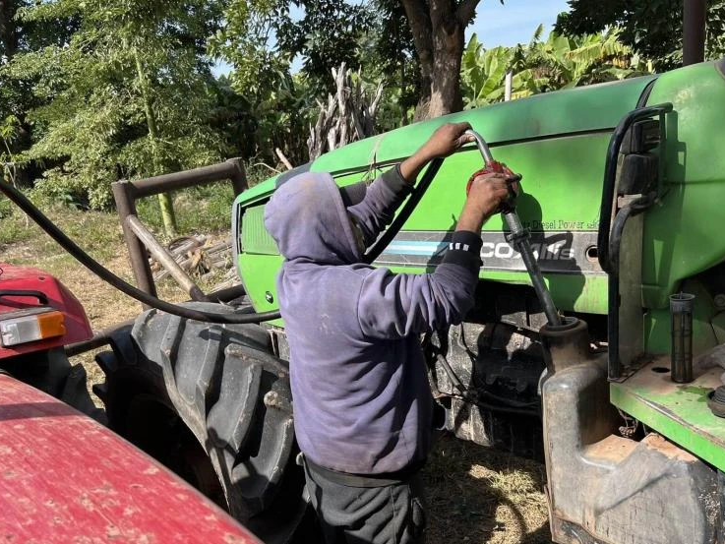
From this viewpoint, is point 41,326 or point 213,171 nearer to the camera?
point 41,326

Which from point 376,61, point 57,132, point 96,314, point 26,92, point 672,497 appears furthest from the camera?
point 26,92

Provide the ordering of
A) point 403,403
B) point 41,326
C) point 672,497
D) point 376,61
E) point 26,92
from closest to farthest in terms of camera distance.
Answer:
point 672,497 < point 403,403 < point 41,326 < point 376,61 < point 26,92

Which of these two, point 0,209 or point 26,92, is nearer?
point 0,209

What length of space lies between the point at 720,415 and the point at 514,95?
12118mm

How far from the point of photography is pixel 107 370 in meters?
2.94

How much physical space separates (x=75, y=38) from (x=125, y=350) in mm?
9005

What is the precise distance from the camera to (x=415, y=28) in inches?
375

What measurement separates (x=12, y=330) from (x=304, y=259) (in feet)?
3.57

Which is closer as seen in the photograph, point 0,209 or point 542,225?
point 542,225

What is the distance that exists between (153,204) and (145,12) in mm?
4242

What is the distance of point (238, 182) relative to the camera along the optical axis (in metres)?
3.91

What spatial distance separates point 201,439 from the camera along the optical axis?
8.13ft

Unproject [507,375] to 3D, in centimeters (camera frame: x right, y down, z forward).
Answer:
(46, 33, 232)

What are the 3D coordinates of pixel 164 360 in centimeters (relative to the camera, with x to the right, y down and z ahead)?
(-73, 33, 262)

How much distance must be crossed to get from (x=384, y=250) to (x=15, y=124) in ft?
53.6

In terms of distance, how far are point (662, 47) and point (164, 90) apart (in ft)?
21.6

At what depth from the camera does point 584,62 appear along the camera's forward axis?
45.8ft

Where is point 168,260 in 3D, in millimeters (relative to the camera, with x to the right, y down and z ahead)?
(-994, -61, 3667)

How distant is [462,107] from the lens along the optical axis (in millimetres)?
11510

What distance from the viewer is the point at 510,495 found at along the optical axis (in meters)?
3.33

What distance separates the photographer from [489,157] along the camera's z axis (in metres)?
1.98

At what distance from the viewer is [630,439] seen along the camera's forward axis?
180 cm
